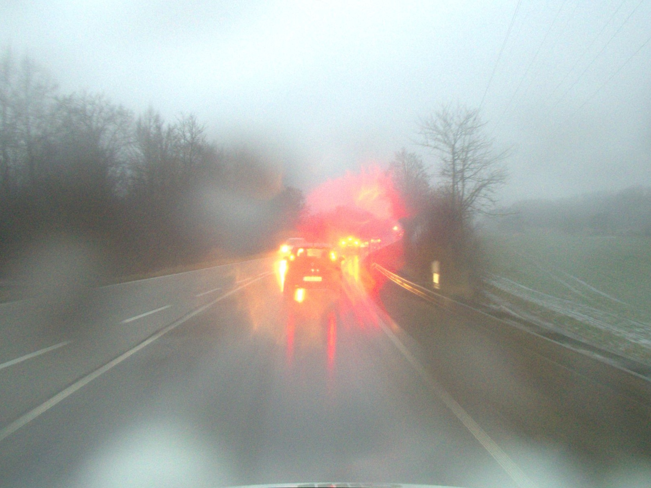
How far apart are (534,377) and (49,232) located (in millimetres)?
22636

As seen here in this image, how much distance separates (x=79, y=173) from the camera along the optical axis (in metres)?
31.5

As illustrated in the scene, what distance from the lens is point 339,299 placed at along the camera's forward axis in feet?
56.6

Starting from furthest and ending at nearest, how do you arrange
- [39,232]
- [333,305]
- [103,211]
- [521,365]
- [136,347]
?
[103,211] > [39,232] > [333,305] > [136,347] > [521,365]

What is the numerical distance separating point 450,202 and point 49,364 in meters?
23.5

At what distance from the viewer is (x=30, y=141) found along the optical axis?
39212 mm

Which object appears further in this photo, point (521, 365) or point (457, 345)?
point (457, 345)

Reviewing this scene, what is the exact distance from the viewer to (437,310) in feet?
43.8

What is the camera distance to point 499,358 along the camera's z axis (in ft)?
28.4

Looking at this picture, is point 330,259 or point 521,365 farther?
point 330,259

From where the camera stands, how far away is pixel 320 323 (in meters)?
17.2

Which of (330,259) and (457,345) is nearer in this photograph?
(457,345)

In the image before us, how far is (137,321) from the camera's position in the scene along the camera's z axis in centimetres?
1219

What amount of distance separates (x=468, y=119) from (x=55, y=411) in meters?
24.7

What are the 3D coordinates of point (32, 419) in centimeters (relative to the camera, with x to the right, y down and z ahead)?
(-251, 144, 560)

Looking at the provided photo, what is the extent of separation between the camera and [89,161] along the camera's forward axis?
103 feet

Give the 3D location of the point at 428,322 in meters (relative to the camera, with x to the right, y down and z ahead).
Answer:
(2.00, 1.45, 12.74)

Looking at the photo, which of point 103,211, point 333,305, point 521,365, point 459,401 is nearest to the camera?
point 459,401

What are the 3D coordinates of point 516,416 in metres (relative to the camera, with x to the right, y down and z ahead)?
(1.78, 1.53, 6.16)

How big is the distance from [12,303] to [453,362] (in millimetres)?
11477

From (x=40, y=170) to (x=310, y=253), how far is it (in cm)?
2819

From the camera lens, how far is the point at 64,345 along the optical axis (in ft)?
30.7

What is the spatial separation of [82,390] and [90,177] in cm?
2814
